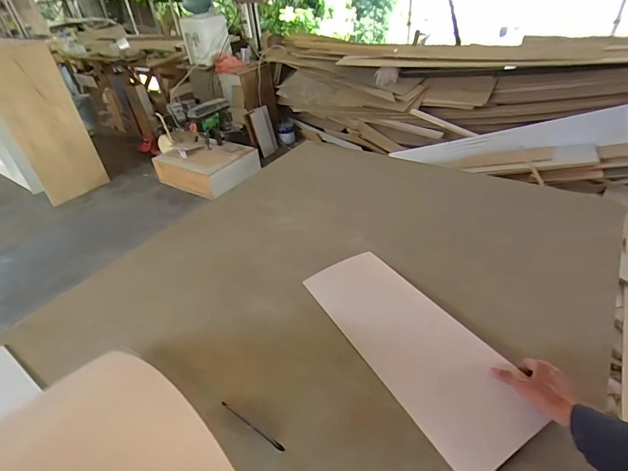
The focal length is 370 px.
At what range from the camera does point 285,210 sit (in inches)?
46.32

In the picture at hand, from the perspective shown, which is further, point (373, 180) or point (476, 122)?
point (476, 122)

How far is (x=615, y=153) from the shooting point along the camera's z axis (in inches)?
66.64

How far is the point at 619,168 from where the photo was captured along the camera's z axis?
1.69m

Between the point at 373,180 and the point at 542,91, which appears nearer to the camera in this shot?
the point at 373,180

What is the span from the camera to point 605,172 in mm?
1705

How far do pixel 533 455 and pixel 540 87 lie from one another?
2.23 m

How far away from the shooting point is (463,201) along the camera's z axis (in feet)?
3.81

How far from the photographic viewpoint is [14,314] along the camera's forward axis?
75.33 inches

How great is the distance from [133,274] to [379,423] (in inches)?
27.63

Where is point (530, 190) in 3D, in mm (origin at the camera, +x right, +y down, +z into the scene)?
(668, -137, 1124)

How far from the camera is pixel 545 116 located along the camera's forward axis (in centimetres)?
208.6

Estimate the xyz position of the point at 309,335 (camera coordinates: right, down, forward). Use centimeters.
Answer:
(-1.0, 22.3, 81.6)

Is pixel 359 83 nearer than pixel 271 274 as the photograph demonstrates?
No

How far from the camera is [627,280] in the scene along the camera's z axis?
139.6 cm

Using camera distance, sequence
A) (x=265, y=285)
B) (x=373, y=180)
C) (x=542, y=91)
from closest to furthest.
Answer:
(x=265, y=285)
(x=373, y=180)
(x=542, y=91)

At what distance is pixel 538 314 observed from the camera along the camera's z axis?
2.728 feet

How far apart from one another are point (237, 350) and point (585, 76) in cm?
229.6

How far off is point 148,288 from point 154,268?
0.06 m

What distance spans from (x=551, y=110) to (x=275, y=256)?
6.406 ft

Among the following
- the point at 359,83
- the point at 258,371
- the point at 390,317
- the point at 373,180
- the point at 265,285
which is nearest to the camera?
the point at 258,371

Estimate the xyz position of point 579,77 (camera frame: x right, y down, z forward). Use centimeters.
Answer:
(146.5, -87.2, 201.3)

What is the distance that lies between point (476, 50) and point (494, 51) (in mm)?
109
